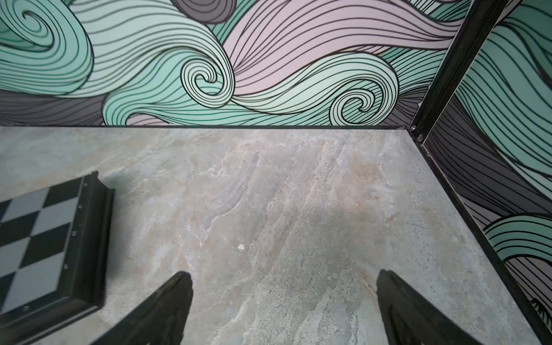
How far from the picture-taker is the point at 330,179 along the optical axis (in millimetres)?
319

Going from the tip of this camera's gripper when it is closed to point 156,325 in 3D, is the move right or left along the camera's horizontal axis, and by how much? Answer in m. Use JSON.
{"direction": "left", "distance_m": 0.050}

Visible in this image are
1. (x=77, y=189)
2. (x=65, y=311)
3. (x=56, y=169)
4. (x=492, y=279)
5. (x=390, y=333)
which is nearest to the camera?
(x=390, y=333)

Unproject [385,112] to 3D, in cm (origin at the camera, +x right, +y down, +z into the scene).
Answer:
(23.2, -11.9, 43.1)

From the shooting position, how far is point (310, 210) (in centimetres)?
27.9

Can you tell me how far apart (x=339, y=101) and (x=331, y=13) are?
0.14m

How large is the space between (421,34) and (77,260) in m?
0.56

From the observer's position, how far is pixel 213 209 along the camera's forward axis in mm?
283

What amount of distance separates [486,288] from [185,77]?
0.54 m

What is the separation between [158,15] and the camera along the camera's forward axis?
32.8 centimetres

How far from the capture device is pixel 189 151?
1.236 feet

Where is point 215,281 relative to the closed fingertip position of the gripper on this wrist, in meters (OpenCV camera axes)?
(-0.076, 0.068, 0.126)

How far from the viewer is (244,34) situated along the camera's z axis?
13.42 inches

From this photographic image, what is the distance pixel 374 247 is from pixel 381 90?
30.1 centimetres

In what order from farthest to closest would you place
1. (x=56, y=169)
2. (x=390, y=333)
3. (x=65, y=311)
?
(x=56, y=169)
(x=65, y=311)
(x=390, y=333)

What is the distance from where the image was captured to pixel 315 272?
226mm

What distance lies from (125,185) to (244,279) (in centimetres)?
24.8

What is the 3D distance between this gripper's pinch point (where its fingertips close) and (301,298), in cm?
14.1

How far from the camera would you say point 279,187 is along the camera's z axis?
0.31 m

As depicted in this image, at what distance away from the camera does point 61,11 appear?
12.79 inches

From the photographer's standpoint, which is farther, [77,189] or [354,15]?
[354,15]

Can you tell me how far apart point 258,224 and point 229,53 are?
294 millimetres

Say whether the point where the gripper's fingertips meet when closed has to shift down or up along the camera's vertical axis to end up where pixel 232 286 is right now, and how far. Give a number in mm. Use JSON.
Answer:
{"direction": "down", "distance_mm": 71}

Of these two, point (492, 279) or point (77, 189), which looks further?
point (77, 189)

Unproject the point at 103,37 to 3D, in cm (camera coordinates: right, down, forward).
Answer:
(-32.0, -22.1, 34.7)

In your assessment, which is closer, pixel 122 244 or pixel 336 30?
pixel 122 244

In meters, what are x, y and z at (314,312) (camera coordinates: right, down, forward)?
(0.035, 0.138, 0.201)
